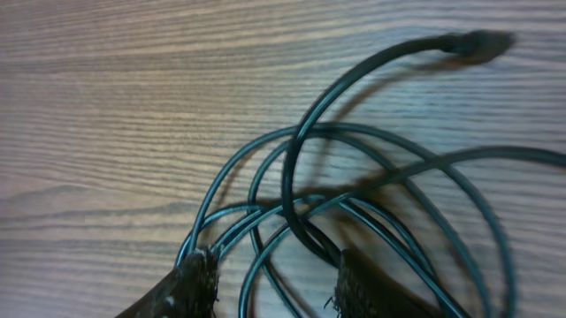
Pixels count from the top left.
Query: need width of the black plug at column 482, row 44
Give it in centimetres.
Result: 1.5 cm
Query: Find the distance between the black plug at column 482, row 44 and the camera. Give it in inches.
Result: 5.2 in
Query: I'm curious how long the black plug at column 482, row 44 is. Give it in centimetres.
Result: 2.7 cm
